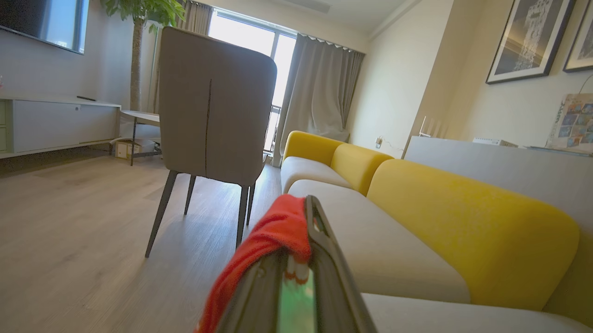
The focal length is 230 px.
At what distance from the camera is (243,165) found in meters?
0.920

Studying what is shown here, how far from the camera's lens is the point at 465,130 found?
1.758m

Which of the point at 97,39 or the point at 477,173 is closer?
the point at 477,173

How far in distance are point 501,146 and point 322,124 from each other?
2523 millimetres

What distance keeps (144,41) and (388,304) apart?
3.440m

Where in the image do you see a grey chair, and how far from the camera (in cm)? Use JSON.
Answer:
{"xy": [213, 101], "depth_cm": 79.6}

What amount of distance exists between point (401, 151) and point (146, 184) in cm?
214.1

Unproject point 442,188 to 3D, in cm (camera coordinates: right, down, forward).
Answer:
(67.6, 10.5, 104.3)

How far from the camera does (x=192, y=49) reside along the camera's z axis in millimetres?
742

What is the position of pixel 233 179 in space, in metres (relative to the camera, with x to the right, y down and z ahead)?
(-0.258, 0.057, 0.950)

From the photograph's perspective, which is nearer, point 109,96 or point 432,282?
point 432,282

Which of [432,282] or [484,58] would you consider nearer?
[432,282]

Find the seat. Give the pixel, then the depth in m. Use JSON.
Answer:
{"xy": [380, 250], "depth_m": 0.781}

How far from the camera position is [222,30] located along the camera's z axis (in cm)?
348.3

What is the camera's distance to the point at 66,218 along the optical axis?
3.623ft

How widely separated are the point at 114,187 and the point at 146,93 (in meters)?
1.736

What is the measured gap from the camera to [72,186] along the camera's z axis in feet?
4.721

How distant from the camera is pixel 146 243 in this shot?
107.9cm

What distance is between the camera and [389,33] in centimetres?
297.8
